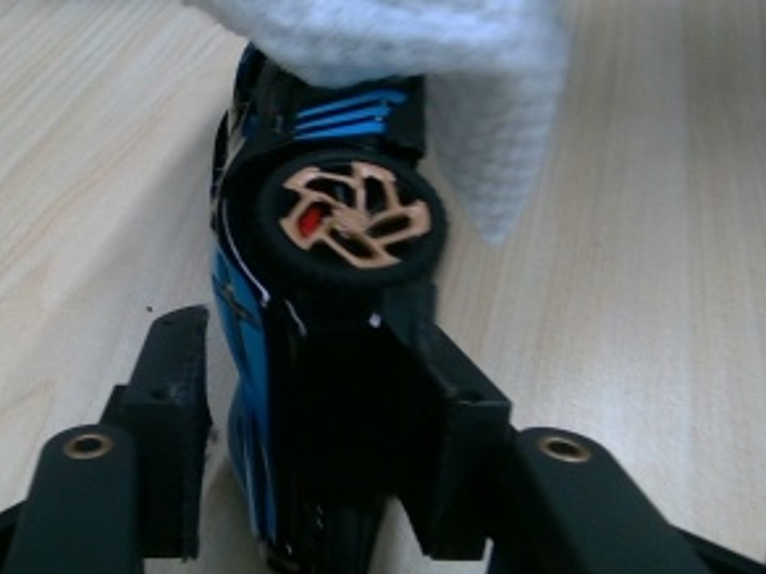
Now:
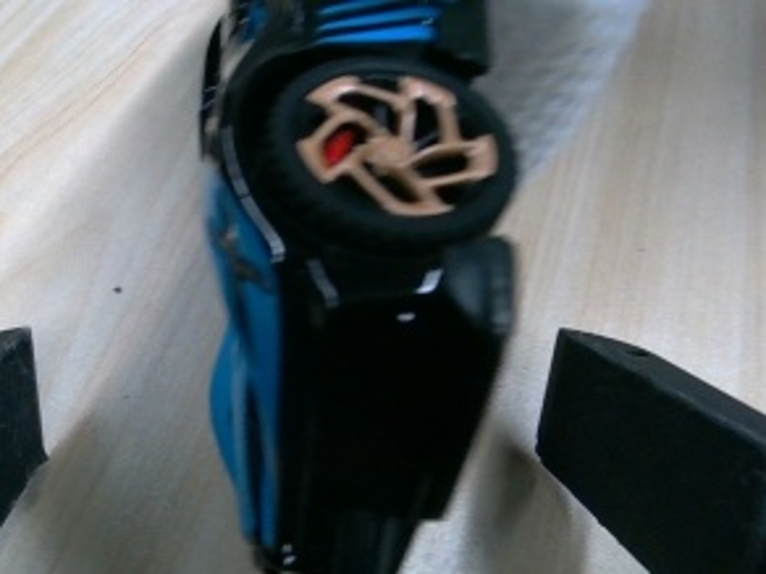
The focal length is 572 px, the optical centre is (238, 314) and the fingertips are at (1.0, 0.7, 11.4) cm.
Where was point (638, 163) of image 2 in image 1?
[589, 173]
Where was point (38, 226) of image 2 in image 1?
[80, 263]
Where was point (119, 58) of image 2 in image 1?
[139, 124]
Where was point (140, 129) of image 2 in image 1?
[161, 180]
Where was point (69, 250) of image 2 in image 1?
[107, 280]
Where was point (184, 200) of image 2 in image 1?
[200, 235]
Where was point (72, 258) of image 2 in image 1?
[110, 286]
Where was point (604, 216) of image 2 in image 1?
[562, 218]
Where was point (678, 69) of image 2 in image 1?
[619, 93]
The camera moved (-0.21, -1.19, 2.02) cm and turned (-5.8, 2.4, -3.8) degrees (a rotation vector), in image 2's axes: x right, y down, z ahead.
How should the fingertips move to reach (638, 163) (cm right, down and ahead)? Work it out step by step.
Same point in image 1: (589, 173)
Lens distortion: small
With the camera's turn undone = (589, 173) rotated by (5.8, -2.4, 3.8) degrees = (577, 137)
Shift in x = 577 - 638 = -61 px
Pixels from centre = 577 - 238 = 339 px
Depth = (focal length * move right - pixels from centre * move ahead) / shift = (572 * (-0.21) - 339 * 2.02) / (-61) = (-120.12 - 684.78) / (-61) = -804.9 / (-61) = 13.2 cm
Right of the camera = (x - centre x) * depth / focal length = (638 - 238) * 13.2 / 572 = 9.2 cm
Down from the camera = (y - centre y) * depth / focal length = (163 - 314) * 13.2 / 572 = -3.5 cm
From the fingertips = (right, down, depth) - fingertips = (9.2, -3.5, 13.2) - (1.0, 0.7, 11.4) = (8.2, -4.2, 1.8) cm
Between the fingers? no
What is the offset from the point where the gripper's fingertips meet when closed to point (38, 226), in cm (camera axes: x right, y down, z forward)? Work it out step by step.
Same point in image 1: (80, 263)
Lens distortion: small
With the camera's turn undone = (80, 263) rotated by (5.8, -2.4, 3.8) degrees = (57, 191)
Shift in y = 191 - 226 = -35 px
Pixels from centre = 191 - 314 = -123 px
Depth = (focal length * move down - pixels from centre * move ahead) / shift = (572 * (-1.19) - (-123) * 2.02) / (-35) = (-680.68 - (-248.46)) / (-35) = -432.22 / (-35) = 12.3 cm
Right of the camera = (x - centre x) * depth / focal length = (38 - 238) * 12.3 / 572 = -4.3 cm
Down from the camera = (y - centre y) * depth / focal length = (226 - 314) * 12.3 / 572 = -1.9 cm
From the fingertips = (right, down, depth) - fingertips = (-4.3, -1.9, 12.3) - (1.0, 0.7, 11.4) = (-5.3, -2.6, 0.9) cm
Between the fingers? no
